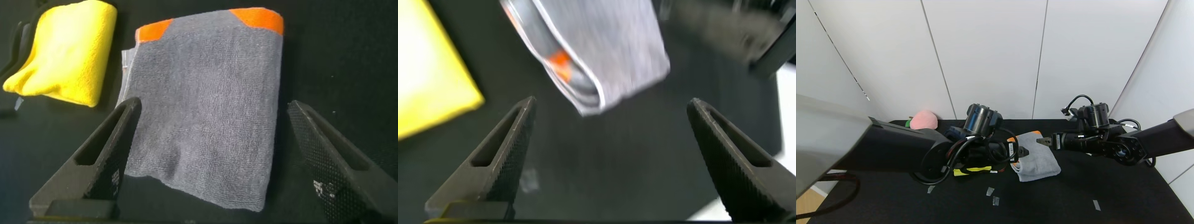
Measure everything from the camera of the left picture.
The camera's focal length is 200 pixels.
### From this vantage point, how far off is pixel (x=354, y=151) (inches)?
That's 3.3 inches.

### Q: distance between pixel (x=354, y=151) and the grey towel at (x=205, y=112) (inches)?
Estimated: 4.9 inches.

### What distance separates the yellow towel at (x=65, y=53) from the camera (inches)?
Roughly 11.1 inches from the viewpoint.

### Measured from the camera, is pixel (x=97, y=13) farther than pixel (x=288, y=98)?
Yes.

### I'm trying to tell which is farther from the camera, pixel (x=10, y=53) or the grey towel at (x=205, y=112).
That's pixel (x=10, y=53).

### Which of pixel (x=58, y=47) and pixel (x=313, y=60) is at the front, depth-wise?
Closer: pixel (x=313, y=60)

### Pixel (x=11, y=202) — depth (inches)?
Somewhere near 13.6 inches.

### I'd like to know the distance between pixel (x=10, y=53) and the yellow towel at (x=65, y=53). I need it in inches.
Estimated: 3.6 inches.

